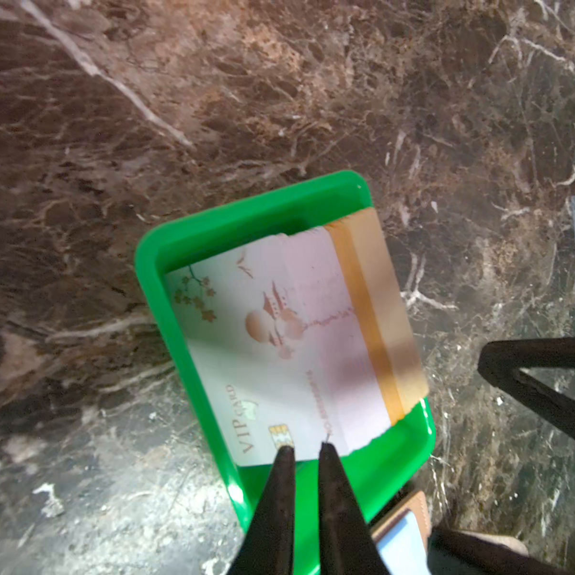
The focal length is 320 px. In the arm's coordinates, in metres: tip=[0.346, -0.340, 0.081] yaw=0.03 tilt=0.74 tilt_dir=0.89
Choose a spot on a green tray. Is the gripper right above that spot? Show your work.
Green tray: pixel (201, 224)
Where the gripper would land: (242, 416)
Offset right in the image ≈ -0.024 m
Offset up in the image ≈ 0.068 m
Image right, in the arm's axes = (cos(yaw), sin(yaw)) = (cos(0.03), sin(0.03)) = (1.000, 0.030)
Image up, in the arm's axes = (-sin(yaw), cos(yaw)) = (-0.030, 1.000)
Move = offset right × image right + offset up × image up = -0.024 × (1.000, 0.030) + 0.068 × (-0.030, 1.000) = (-0.026, 0.067) m
New position = tip + move = (0.346, -0.340) + (-0.026, 0.067) = (0.320, -0.273) m
Distance to move = √((-0.026)² + 0.067²) = 0.072 m
Lined up (within 0.02 m)? 0.072 ≥ 0.02, so no
